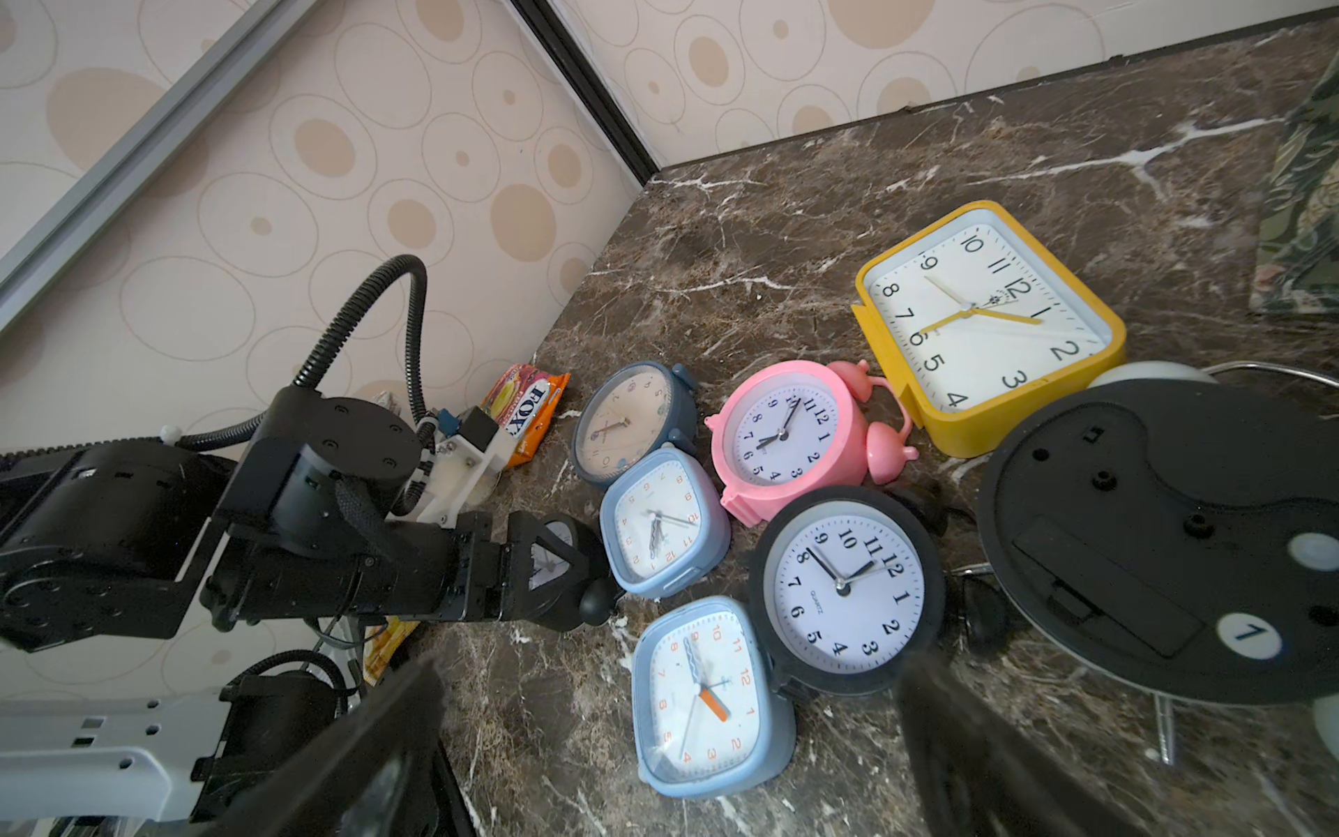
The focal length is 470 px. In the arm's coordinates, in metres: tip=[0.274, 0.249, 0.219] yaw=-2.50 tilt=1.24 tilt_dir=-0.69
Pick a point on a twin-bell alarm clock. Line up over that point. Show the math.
Twin-bell alarm clock: at (797, 440)
Where the gripper would land: (915, 775)
Offset right in the picture: about -0.016 m
Offset up in the picture: about 0.176 m
Picture right, in the arm's axes = (cos(yaw), sin(yaw)) = (cos(-2.50), sin(-2.50)) = (-0.801, -0.598)
Picture up, in the arm's axes = (-sin(yaw), cos(yaw)) = (0.598, -0.801)
Move = offset right * picture right + offset up * picture up = -0.016 * (-0.801, -0.598) + 0.176 * (0.598, -0.801) = (0.118, -0.131) m
New position = tip + move = (0.274, 0.249) + (0.118, -0.131) = (0.392, 0.118) m
Length of the move = sqrt(0.118^2 + (-0.131)^2) = 0.176 m
Lined up before moving (within 0.02 m)? 0.176 >= 0.02, so no
